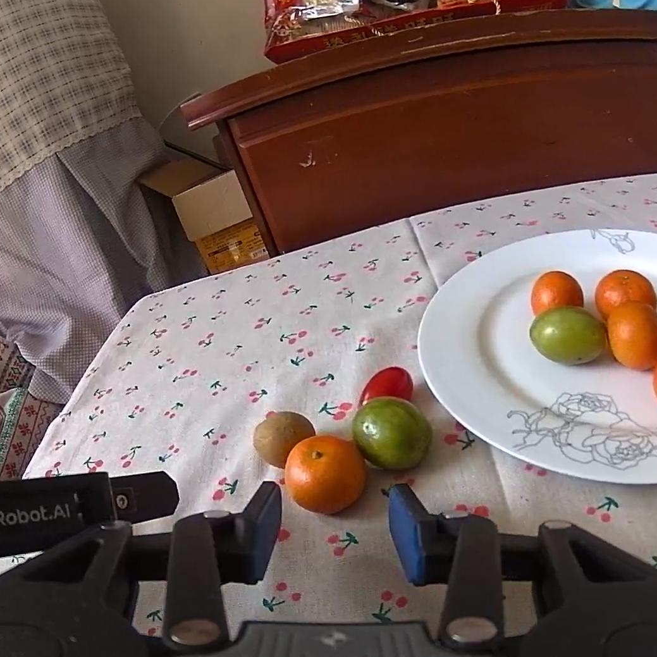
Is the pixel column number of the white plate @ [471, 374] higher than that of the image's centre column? Yes.
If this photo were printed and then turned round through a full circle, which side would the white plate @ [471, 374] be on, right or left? Right.
